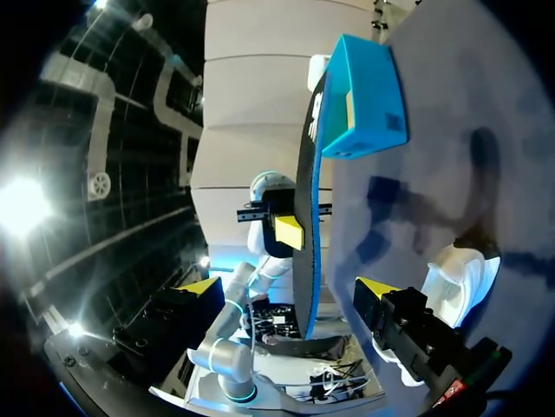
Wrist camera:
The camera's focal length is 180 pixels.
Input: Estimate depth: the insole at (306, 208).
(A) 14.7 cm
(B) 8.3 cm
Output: A
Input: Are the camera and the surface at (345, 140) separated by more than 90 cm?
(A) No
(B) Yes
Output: A
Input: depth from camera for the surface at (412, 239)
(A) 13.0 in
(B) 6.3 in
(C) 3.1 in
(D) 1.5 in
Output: A
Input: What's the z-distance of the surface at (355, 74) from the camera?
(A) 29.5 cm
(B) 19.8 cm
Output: A
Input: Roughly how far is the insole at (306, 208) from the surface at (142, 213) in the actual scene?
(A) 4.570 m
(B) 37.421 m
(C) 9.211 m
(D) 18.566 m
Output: A
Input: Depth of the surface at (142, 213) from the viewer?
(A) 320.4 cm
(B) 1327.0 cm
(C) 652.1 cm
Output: A
